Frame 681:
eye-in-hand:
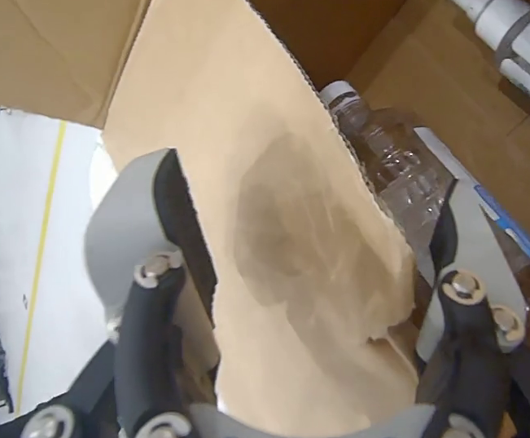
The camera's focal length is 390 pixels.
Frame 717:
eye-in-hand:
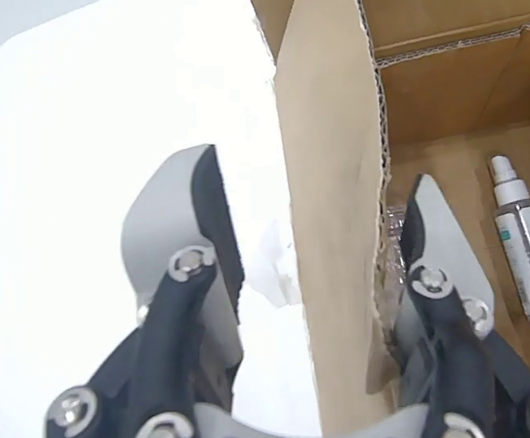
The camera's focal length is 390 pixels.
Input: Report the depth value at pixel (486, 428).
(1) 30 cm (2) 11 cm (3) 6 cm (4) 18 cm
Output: (3)
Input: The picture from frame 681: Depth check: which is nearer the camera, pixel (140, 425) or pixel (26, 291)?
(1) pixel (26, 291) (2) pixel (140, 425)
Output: (2)
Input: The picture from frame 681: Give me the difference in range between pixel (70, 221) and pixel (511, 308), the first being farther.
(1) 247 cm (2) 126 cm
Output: (1)
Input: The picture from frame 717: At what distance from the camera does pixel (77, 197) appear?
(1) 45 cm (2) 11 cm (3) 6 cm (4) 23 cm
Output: (1)
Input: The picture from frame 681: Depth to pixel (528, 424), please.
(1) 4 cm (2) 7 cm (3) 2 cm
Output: (2)
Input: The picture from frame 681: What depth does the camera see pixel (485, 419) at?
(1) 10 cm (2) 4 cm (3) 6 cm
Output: (3)
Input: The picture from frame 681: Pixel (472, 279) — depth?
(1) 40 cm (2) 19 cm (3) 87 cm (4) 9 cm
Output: (4)
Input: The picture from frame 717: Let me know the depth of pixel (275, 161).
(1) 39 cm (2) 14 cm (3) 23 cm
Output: (1)
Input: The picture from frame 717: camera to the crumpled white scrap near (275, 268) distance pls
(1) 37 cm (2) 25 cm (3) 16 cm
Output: (1)
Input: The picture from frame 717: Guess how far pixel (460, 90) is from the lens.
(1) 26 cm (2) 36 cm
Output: (1)
